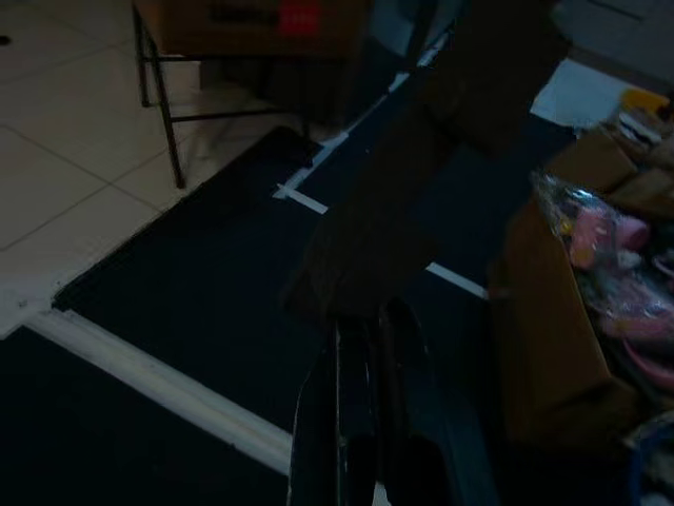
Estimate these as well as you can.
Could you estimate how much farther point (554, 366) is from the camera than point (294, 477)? 24.7 inches
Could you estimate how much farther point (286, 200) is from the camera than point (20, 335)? 14.0 inches
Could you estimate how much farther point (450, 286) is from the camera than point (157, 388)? 10.6 inches
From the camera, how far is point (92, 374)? 30.1 inches
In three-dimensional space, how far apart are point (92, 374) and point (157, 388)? 4.7 inches
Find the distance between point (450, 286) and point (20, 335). 35.2 inches
